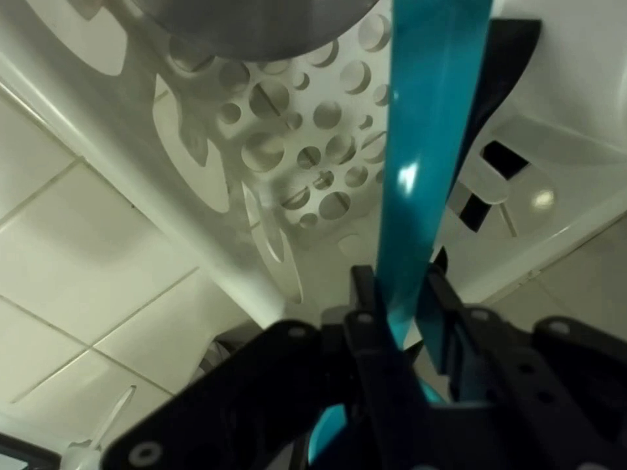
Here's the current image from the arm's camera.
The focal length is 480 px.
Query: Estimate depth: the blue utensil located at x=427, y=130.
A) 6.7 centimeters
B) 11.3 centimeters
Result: B
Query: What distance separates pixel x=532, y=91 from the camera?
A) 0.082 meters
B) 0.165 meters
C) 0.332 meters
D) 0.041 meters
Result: C
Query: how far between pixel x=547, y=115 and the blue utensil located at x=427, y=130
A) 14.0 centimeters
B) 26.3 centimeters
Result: B
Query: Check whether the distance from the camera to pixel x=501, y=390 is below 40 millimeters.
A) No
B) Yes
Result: A
